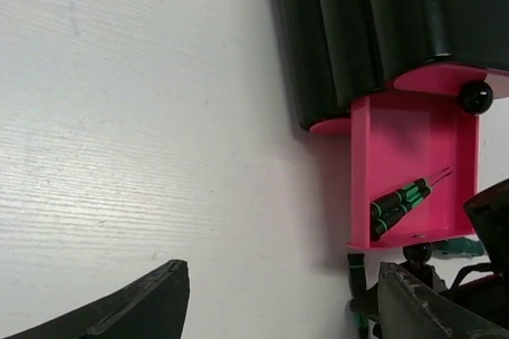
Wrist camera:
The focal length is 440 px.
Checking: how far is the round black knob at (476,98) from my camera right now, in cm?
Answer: 37.7 centimetres
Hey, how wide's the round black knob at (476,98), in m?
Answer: 0.029 metres
